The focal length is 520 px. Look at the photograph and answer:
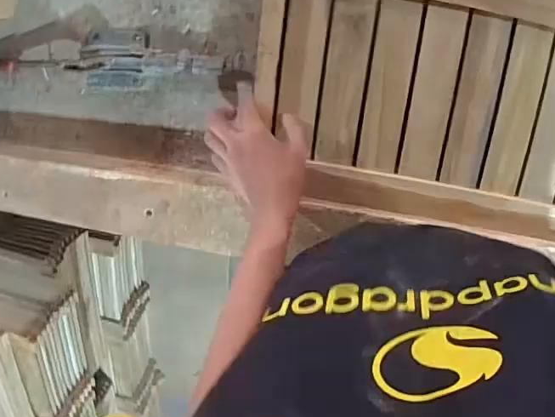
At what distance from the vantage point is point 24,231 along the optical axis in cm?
123.9

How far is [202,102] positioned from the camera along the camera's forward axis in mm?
665

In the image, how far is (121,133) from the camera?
0.71 m

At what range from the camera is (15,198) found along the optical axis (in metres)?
0.73

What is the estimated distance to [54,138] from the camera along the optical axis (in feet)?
2.36

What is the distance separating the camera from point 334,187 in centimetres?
62.6

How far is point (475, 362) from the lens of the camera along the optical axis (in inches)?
10.17
